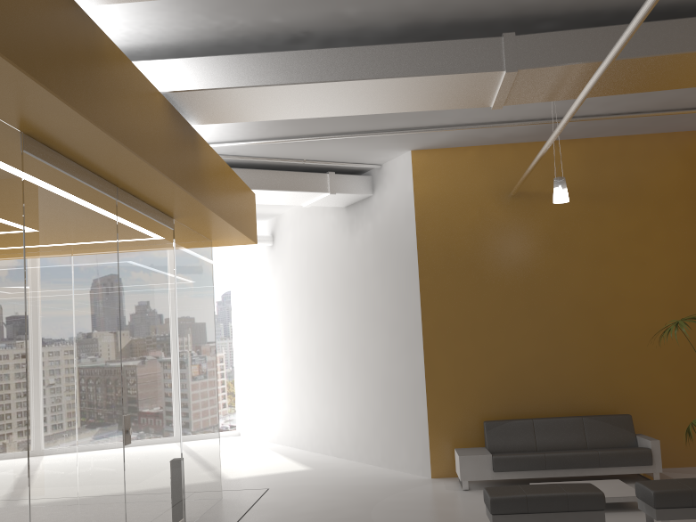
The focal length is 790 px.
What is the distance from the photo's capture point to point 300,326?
1456cm

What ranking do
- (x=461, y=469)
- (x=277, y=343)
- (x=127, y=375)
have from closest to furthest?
(x=127, y=375)
(x=461, y=469)
(x=277, y=343)

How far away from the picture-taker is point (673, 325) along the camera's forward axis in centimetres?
811

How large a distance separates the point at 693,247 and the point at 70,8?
8.72 meters

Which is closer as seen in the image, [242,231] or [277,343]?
[242,231]

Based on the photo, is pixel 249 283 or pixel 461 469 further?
pixel 249 283

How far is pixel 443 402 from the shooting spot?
10644 millimetres

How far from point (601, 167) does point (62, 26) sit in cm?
805

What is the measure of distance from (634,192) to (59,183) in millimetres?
7867

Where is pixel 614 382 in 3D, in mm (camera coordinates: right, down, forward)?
(3561, 1627, 10530)

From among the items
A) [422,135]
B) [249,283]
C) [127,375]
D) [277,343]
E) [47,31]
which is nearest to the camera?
[47,31]

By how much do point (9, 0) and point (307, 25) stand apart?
3088 mm

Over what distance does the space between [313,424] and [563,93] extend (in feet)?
27.7

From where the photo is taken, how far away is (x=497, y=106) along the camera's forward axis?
753 cm

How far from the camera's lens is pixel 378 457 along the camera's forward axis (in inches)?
468

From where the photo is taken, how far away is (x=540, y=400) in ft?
34.7

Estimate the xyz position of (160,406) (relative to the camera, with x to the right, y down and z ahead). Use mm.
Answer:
(-1824, 1420, 7655)

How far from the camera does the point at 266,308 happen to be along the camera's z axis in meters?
16.2

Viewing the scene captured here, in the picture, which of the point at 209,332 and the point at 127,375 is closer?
the point at 127,375

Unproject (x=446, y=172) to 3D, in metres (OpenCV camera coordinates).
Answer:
(1.36, -1.23, 10.99)

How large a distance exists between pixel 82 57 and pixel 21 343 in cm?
181

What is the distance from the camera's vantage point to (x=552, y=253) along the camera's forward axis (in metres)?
10.8

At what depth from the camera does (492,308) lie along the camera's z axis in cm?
1074
